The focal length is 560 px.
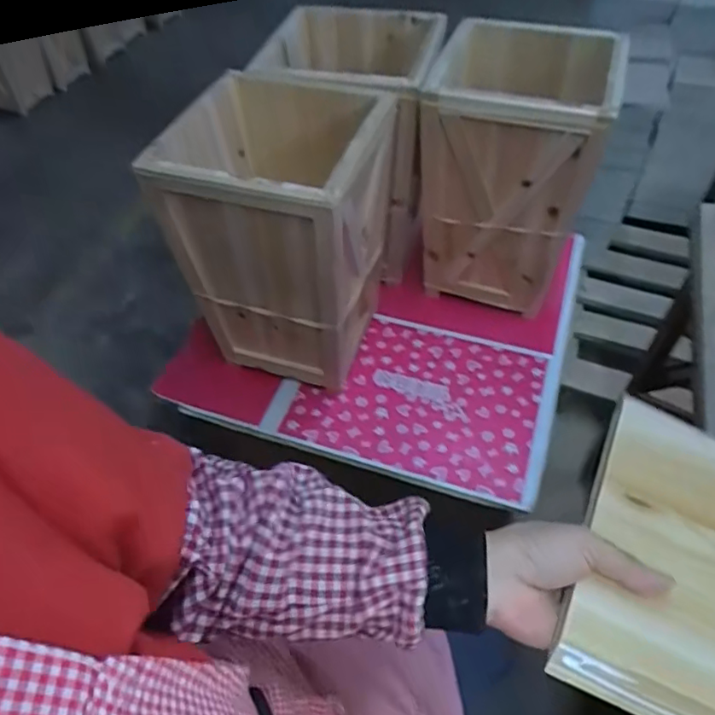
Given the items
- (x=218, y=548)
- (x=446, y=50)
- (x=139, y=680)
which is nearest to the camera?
(x=139, y=680)

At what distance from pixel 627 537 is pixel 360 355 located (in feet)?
1.937

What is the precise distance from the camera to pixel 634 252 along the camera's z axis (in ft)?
5.148

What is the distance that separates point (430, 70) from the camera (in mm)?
770

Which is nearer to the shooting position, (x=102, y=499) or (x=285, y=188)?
(x=102, y=499)

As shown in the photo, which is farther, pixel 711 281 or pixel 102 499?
pixel 711 281

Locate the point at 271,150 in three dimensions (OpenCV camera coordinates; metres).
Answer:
(-0.118, -0.285, 0.782)

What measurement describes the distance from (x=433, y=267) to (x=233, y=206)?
0.440 m

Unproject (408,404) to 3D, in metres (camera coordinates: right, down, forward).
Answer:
(0.079, 0.073, 0.878)

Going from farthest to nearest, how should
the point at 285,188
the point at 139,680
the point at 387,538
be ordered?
the point at 285,188 → the point at 387,538 → the point at 139,680

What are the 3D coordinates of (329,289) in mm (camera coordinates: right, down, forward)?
(-34, -84, 700)

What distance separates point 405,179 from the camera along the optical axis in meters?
0.903

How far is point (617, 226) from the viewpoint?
5.026 ft

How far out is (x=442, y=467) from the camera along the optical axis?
80.6 cm

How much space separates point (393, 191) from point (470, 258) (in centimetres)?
17.4

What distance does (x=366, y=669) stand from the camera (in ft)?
1.546

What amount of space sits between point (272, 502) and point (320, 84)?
533mm

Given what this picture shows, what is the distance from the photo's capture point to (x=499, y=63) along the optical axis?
863 mm

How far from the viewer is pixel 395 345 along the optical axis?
0.955 meters

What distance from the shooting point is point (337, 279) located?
69.5 centimetres

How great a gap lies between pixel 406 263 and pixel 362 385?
26.1cm

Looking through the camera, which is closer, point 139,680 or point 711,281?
point 139,680

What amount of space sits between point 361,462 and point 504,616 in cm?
47.3
